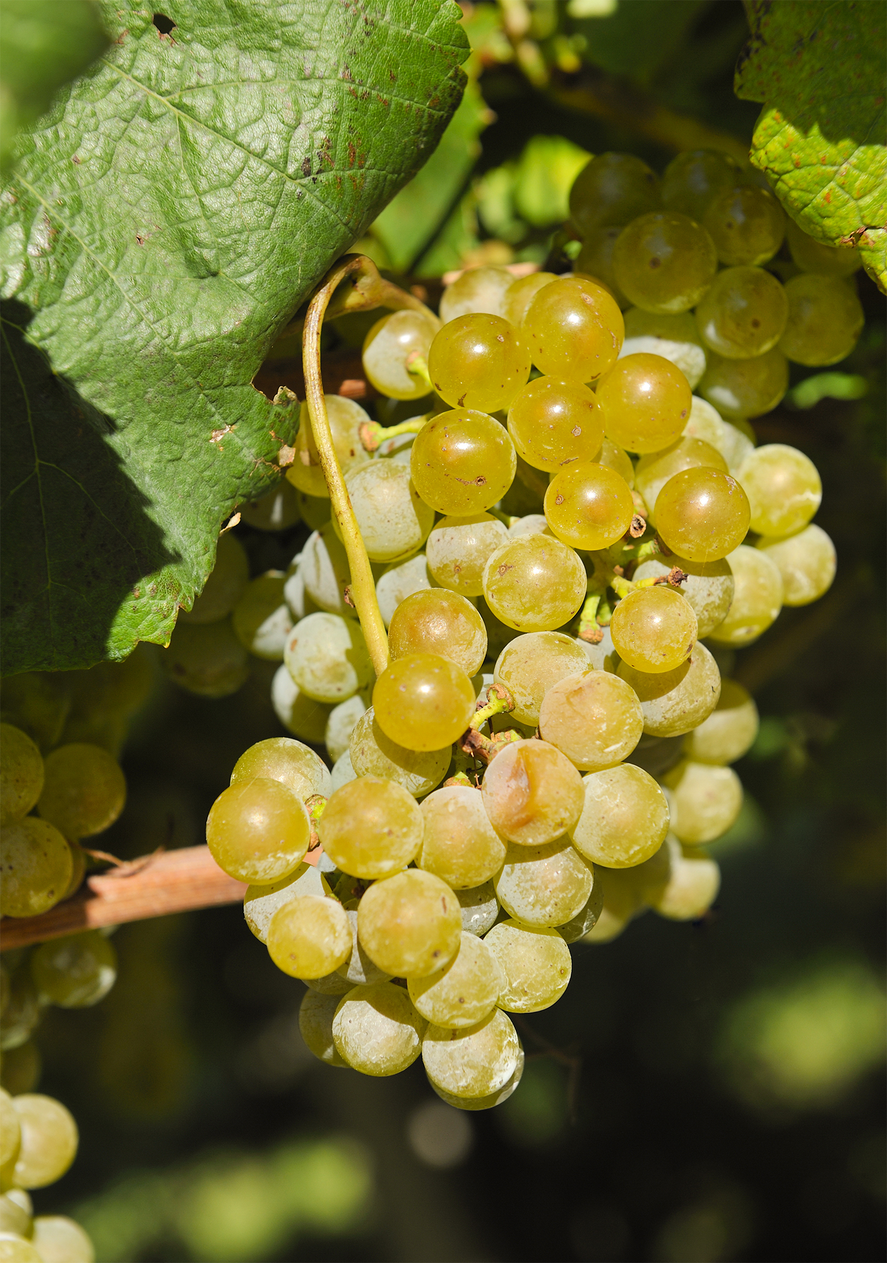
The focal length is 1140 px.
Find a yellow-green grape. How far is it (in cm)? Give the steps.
Location: (258, 831)
Edges: (250, 780), (266, 884)
Size in the image = sqrt((266 - 250)**2 + (884 - 780)**2) = 105 px
Physical size ~ 1.5 cm
Depth = focal length * physical size / size in the image = 1140 * 1.5 / 105 = 16.3 cm
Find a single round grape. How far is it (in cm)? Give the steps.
Location: (370, 827)
Edges: (317, 822), (421, 832)
Size in the image = sqrt((421 - 317)**2 + (832 - 822)**2) = 104 px
Physical size ~ 1.4 cm
Depth = focal length * physical size / size in the image = 1140 * 1.4 / 104 = 15.3 cm
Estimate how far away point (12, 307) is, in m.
0.164
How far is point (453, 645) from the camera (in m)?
0.165
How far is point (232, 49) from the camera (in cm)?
16.9
